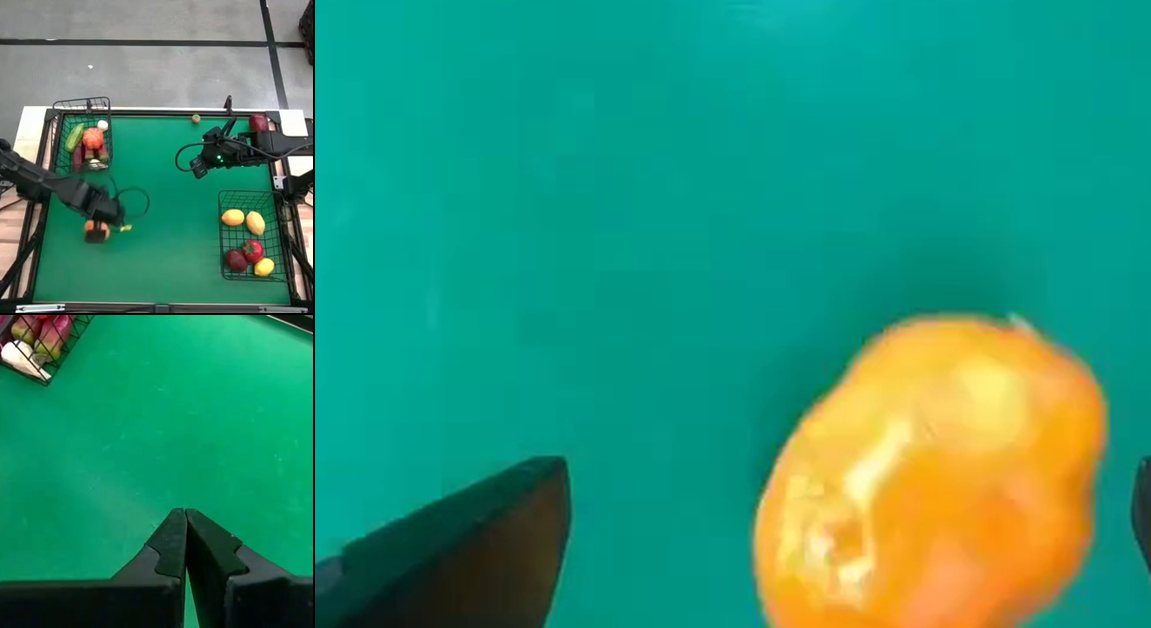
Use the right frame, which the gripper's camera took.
For pointing at the orange fruit at (930,506), the required shift in the wrist image is down.
Measured against the claw, the orange fruit at (930,506) lies right.
The depth of the orange fruit at (930,506) is 6 in.
